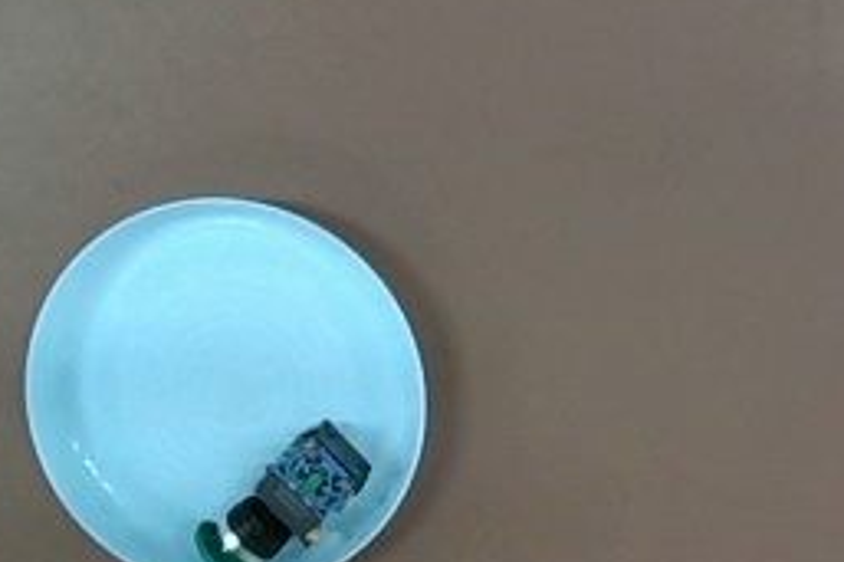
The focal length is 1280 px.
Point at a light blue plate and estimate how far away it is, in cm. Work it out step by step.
Position in the image: (211, 327)
Edge pixels: (27, 397), (425, 397)
Apparent span = 425 - 27 = 398 px
Real span ≈ 18.6 cm
Distance = focal length × real span / apparent span = 1280 × 18.6 / 398 = 59.8 cm
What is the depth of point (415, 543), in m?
0.604
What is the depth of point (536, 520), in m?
0.600
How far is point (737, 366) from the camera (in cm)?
58.5
